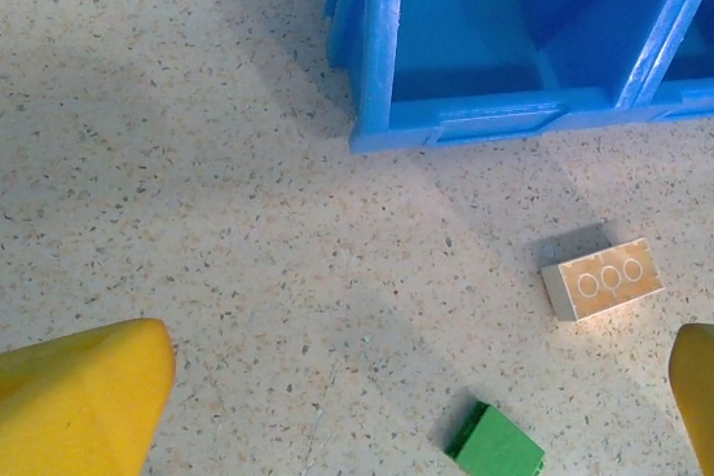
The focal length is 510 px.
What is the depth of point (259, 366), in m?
0.240
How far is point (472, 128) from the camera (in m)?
0.262
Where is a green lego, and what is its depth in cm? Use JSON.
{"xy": [488, 446], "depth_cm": 24.5}
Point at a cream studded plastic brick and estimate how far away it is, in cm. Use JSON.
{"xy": [589, 285], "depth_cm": 27.8}
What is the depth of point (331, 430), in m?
0.241
